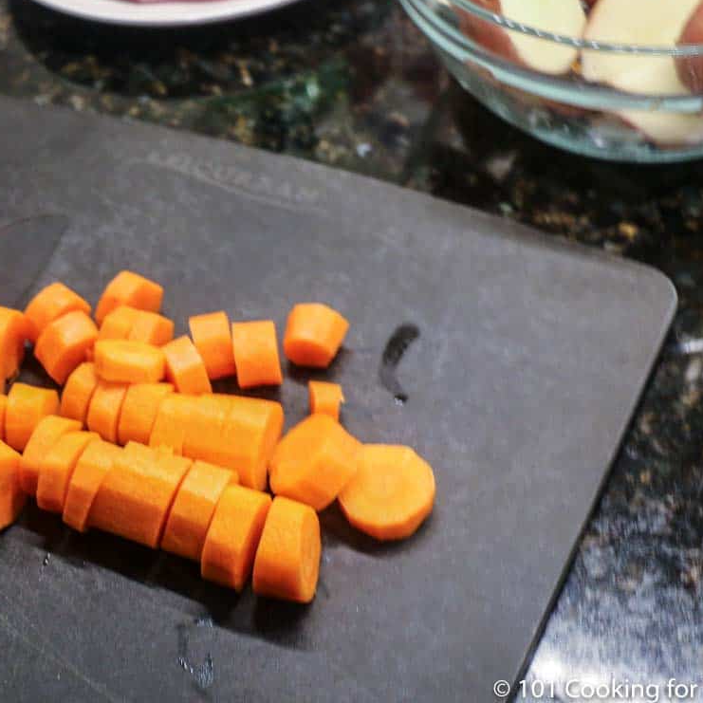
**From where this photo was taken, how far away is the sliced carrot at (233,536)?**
38.3 cm

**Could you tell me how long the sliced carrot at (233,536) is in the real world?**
2.9 cm

